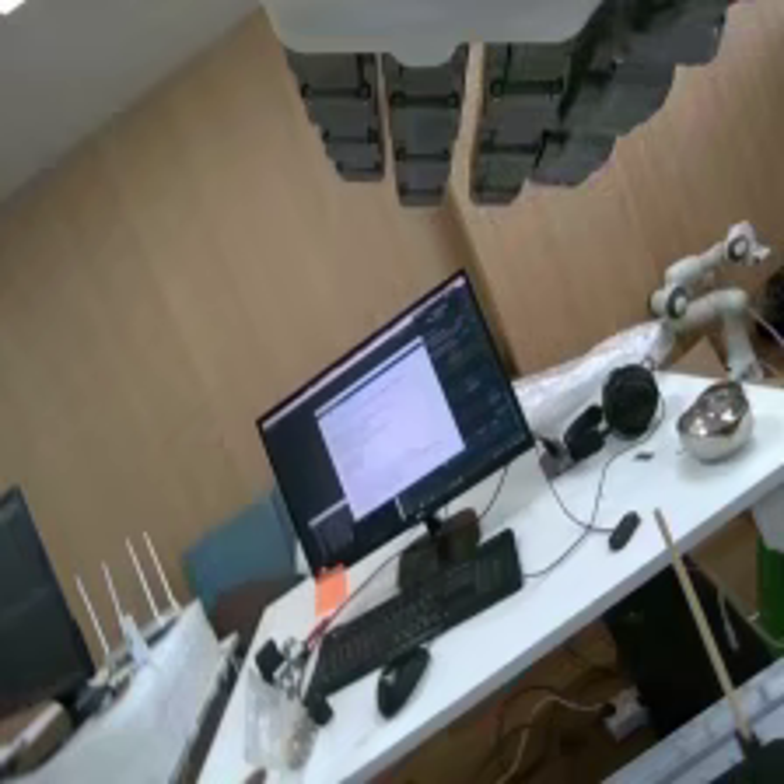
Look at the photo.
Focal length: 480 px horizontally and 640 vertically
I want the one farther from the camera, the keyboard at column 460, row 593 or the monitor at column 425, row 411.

monitor

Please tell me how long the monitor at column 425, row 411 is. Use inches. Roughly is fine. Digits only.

21

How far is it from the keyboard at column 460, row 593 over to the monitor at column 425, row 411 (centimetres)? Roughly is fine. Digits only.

31

